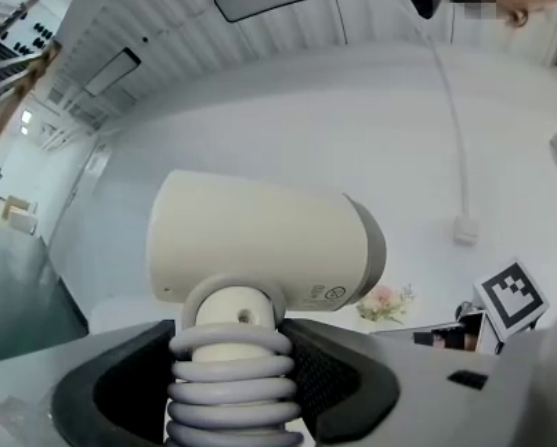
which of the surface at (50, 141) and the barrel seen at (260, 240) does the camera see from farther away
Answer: surface at (50, 141)
